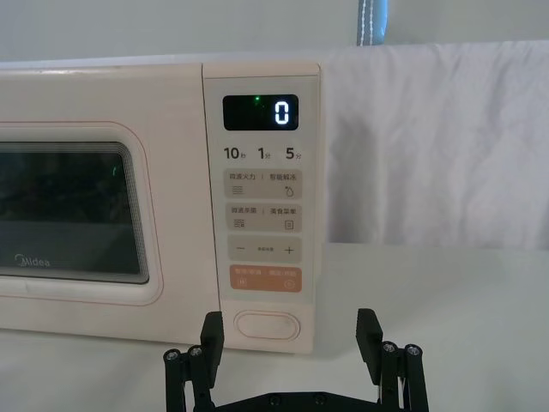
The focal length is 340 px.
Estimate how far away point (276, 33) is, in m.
0.691
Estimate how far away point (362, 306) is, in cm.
38.9
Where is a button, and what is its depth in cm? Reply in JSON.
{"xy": [268, 324], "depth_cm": 29.5}
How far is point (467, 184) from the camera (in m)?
0.587
